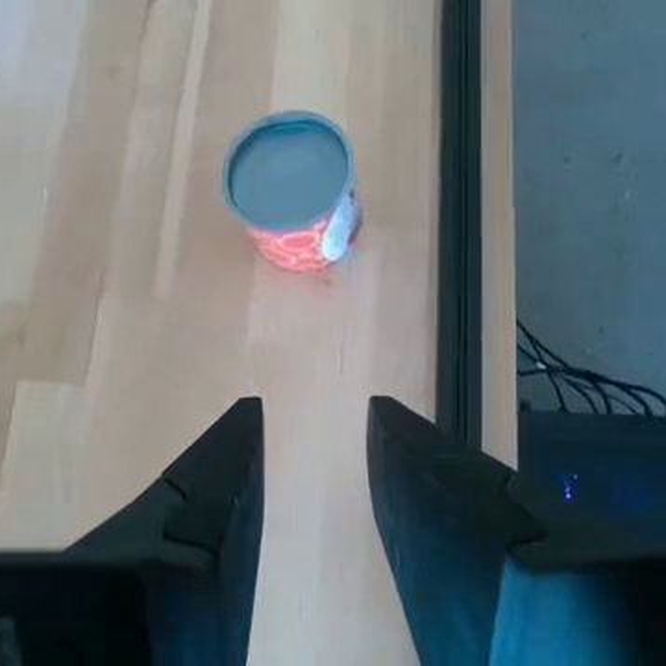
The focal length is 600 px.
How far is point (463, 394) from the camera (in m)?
0.284
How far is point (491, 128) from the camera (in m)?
0.316
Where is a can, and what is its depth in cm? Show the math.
Position in the image: (287, 163)
Edge pixels: (280, 114), (302, 271)
Apparent size = sqrt((302 - 280)^2 + (271 - 114)^2) = 159 px
True size ≈ 8.0 cm
Distance from the camera = focal length * true size / apparent size = 600 * 8.0 / 159 = 30.2 cm
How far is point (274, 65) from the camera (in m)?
0.371
